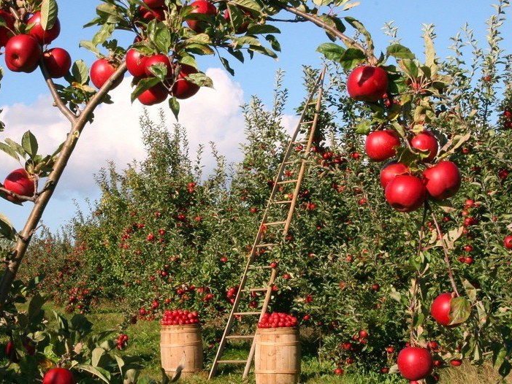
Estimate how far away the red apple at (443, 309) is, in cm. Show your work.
Edges: (446, 292), (442, 325)
Real size ≈ 7.7 cm
Apparent size = √((446 − 442)² + (325 − 292)²) = 33 px
Focal length ≈ 650 px
Distance = focal length × real size ÷ apparent size = 650 × 7.7 ÷ 33 = 151.7 cm
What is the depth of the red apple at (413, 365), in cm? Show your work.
Edges: (396, 363), (433, 363)
Real size ≈ 9.4 cm
Apparent size = 433 − 396 = 37 px
Distance = focal length × real size ÷ apparent size = 650 × 9.4 ÷ 37 = 165.1 cm
